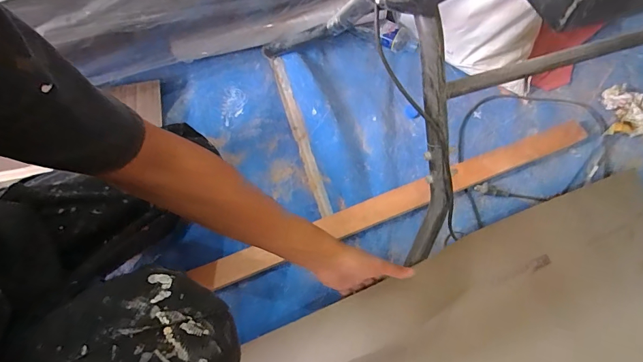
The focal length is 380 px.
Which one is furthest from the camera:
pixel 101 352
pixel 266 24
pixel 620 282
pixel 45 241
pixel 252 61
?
pixel 252 61

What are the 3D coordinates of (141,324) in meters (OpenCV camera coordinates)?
(-0.125, 0.100, 0.265)

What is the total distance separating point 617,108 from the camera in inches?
33.97

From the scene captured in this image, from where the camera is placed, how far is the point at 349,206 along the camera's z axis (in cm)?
77.5

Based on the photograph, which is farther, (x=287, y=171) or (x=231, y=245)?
(x=287, y=171)

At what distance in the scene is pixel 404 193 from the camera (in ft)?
2.52

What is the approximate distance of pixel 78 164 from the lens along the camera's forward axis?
1.124 feet

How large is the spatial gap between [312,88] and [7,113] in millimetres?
674

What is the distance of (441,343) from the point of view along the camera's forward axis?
0.64 metres

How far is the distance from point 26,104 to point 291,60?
704 mm

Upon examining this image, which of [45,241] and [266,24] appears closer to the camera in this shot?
[45,241]

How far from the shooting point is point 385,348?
624 millimetres

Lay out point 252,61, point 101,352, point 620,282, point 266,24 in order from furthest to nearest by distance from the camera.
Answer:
point 252,61, point 266,24, point 620,282, point 101,352

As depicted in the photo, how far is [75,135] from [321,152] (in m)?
0.55

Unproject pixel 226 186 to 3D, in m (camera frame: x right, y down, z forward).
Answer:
(-0.110, 0.007, 0.443)

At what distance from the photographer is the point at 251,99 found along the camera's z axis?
34.82 inches

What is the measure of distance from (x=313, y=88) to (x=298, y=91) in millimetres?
38

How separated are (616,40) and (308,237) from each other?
53.0 cm

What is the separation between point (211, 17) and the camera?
77.3 cm

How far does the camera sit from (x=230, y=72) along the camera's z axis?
3.021ft

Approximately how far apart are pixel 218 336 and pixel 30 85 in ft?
0.76

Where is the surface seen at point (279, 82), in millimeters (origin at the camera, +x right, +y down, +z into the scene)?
(-100, -235, 911)

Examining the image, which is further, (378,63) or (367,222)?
(378,63)
